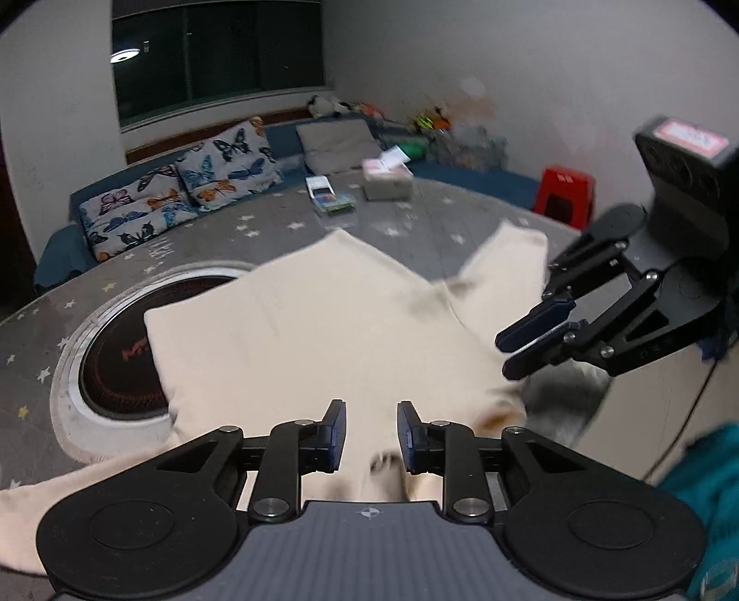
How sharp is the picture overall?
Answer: The picture is somewhat soft, with blur towards the right side.
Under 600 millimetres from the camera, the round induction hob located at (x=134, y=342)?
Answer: Yes
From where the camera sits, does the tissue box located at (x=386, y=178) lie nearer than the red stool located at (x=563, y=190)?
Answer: Yes
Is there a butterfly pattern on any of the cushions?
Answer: Yes, two of the cushions have a butterfly pattern.
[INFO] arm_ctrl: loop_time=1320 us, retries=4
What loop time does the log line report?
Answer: The log line reports a loop time of 1320 us.
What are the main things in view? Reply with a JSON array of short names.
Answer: ["table", "cream garment", "round black hob", "sofa", "cushions", "tissue box", "red stool", "window", "robot grippers"]
